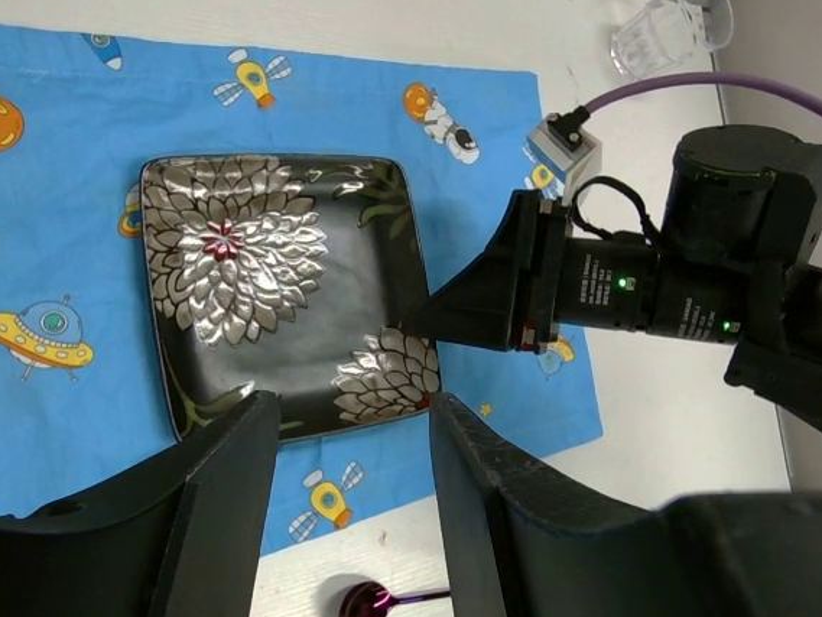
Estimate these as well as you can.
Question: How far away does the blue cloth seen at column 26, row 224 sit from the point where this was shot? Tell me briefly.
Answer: Maybe 33.4 cm.

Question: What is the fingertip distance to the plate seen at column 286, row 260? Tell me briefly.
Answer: roughly 26.5 cm

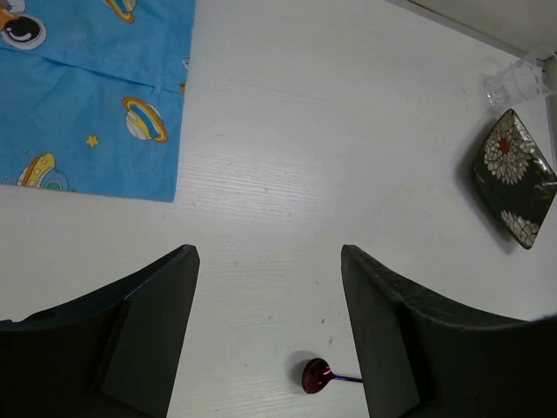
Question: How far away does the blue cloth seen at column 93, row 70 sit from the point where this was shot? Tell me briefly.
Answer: Maybe 34.0 cm.

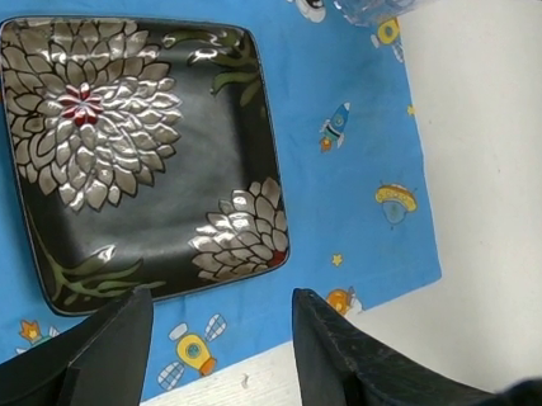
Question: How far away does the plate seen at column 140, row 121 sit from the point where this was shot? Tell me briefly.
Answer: Maybe 35.3 cm.

